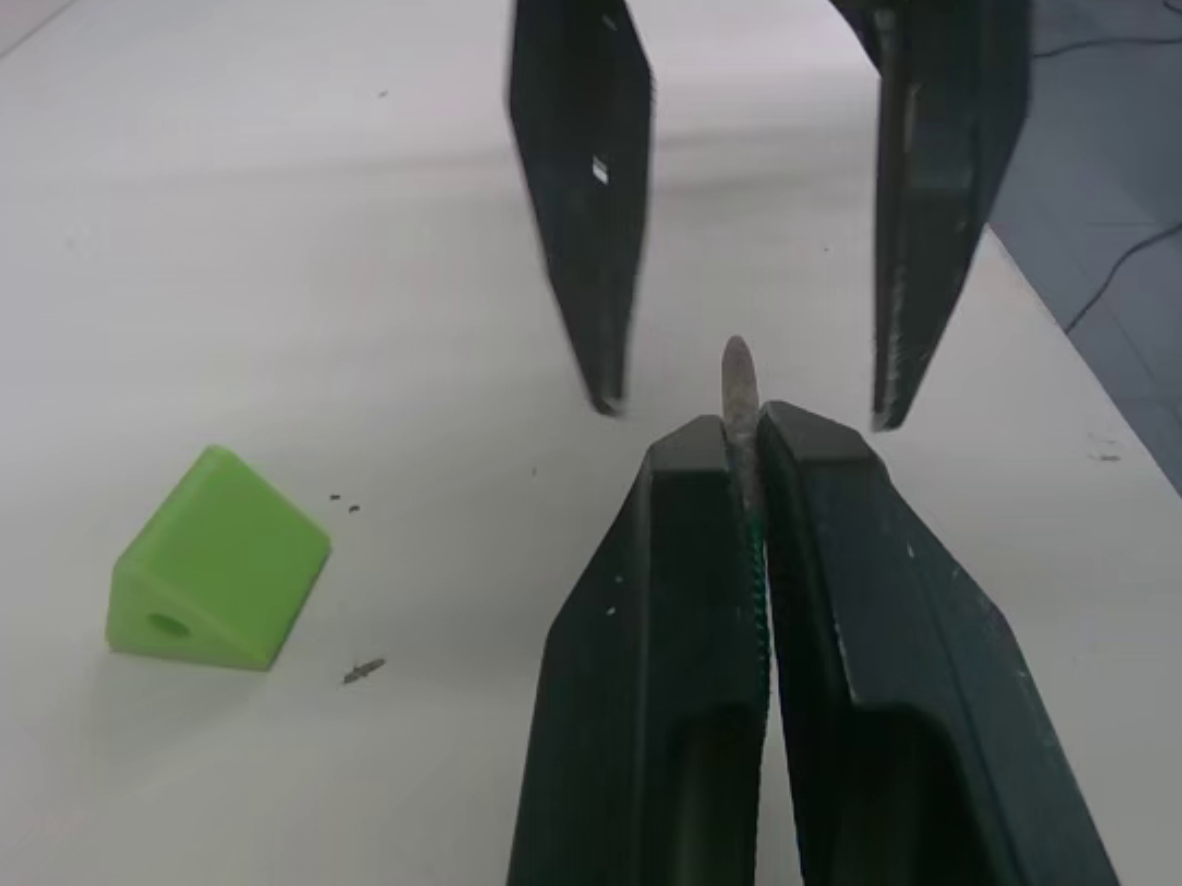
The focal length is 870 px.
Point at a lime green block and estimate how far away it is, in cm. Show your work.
Pixel: (214, 579)
Endpoints: (145, 528), (285, 640)
Span in the image = sqrt((285 - 145)**2 + (640 - 528)**2) = 179 px
Real span ~ 3.2 cm
Depth = focal length * real span / span in the image = 870 * 3.2 / 179 = 15.6 cm
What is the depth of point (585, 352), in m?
0.110
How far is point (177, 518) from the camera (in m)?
0.146
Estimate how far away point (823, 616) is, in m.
0.064
